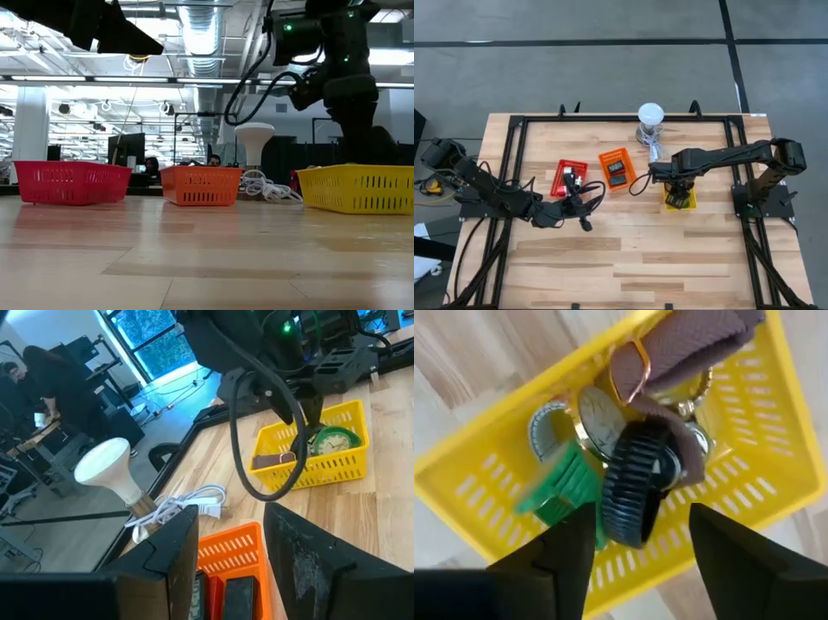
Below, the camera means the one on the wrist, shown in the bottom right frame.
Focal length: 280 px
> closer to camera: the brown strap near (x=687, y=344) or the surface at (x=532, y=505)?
the brown strap near (x=687, y=344)
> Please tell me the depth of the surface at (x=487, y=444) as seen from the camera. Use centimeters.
about 15.3 centimeters
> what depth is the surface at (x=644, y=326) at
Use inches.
about 3.9 inches
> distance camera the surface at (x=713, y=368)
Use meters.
about 0.153 meters
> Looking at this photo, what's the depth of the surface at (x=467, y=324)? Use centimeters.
about 14.1 centimeters
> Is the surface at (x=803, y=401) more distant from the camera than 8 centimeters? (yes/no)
yes
